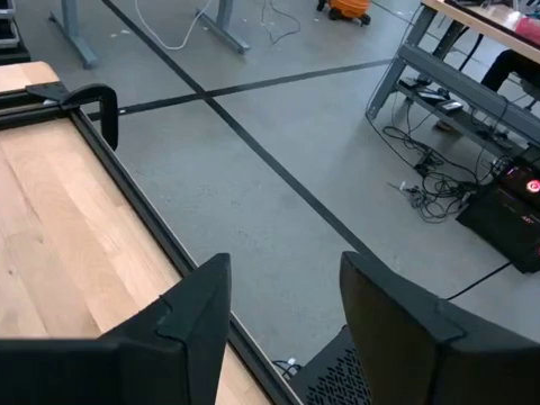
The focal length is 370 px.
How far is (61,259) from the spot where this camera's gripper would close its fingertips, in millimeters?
423

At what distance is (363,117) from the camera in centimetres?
277.9

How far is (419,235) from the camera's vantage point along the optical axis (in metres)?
2.018

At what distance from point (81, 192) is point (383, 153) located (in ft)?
7.424

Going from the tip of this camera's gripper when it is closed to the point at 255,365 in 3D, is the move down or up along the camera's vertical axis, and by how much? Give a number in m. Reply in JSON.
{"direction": "down", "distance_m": 0.166}

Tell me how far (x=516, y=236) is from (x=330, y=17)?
3.262 metres

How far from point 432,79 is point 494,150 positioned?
59.1cm

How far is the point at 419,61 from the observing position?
243.5cm

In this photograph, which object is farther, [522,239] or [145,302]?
[522,239]

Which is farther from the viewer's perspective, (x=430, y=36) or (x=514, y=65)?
(x=430, y=36)

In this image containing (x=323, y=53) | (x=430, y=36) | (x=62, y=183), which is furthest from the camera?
(x=323, y=53)

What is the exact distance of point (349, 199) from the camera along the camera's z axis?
2.062m

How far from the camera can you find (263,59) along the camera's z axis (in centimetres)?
302.5

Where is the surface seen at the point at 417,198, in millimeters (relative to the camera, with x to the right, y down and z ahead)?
(894, -24, 2246)

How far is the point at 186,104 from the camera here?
2.276m

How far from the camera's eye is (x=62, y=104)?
0.591m

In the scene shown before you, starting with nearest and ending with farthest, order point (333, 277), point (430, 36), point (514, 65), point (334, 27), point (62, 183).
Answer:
point (62, 183) → point (333, 277) → point (514, 65) → point (430, 36) → point (334, 27)

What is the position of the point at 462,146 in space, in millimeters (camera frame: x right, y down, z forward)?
(1497, -434, 2894)

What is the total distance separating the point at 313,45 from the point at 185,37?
127.1cm

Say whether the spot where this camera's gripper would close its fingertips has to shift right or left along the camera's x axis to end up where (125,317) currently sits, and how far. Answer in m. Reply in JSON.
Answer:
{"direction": "left", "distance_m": 0.173}

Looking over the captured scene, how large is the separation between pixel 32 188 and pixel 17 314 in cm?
19.3

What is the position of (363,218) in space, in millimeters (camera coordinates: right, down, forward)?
(503, 88, 1984)

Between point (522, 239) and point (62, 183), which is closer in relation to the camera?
point (62, 183)

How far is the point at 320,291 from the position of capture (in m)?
1.575

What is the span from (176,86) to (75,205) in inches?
82.12

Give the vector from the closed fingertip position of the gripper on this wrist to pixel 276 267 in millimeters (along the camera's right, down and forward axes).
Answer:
(21, 267, 1493)

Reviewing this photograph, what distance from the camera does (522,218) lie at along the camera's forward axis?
198.0 centimetres
